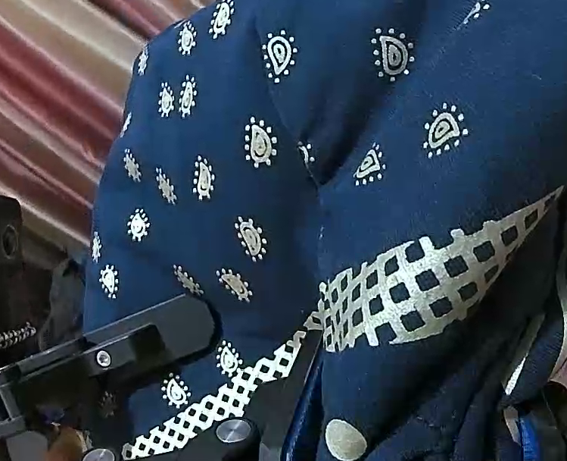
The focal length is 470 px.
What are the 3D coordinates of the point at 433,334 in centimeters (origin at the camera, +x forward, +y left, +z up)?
(7.4, -2.5, -1.8)

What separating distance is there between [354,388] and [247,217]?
0.06 m

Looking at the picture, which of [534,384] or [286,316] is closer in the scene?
[534,384]

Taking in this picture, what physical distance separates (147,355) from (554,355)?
0.12 metres

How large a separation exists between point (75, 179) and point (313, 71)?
1639 millimetres

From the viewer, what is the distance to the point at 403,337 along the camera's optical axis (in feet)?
0.24

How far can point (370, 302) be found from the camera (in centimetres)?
7.9

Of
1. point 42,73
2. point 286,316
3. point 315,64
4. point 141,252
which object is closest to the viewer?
point 315,64

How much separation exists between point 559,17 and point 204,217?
108mm

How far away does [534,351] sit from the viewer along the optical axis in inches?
2.98

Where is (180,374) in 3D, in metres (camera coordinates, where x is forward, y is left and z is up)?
(0.144, 0.035, -0.045)

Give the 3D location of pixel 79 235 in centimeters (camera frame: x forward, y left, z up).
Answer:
(158.8, 75.6, -2.1)

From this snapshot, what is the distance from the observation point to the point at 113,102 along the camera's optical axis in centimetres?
151.5

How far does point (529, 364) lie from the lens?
0.07m

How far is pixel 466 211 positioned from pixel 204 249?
88 millimetres

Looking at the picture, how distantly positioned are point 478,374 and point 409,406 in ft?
0.05

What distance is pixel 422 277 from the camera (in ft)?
0.24

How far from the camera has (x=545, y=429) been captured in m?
0.07

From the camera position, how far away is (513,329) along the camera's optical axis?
0.08 meters

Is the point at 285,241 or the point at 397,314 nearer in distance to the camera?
the point at 397,314

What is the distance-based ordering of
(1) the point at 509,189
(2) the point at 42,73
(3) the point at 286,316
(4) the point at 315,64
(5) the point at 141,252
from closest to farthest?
(1) the point at 509,189 < (4) the point at 315,64 < (3) the point at 286,316 < (5) the point at 141,252 < (2) the point at 42,73

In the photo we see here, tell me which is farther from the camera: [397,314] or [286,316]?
[286,316]

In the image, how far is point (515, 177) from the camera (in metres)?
0.07
